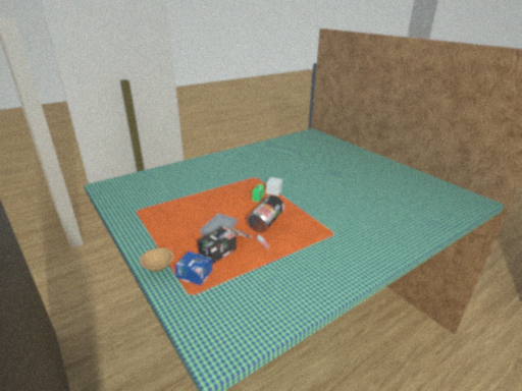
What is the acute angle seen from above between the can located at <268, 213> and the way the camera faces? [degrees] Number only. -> 26
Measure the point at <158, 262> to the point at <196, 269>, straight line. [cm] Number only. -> 12.9
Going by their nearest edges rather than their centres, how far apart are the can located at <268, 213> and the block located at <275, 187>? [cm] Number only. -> 10.5
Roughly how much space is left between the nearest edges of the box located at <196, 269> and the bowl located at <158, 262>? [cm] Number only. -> 2.3
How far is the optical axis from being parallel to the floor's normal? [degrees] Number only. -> 60
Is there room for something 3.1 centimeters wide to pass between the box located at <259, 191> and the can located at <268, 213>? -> Yep
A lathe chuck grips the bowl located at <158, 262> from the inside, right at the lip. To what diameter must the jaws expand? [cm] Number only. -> 7.2
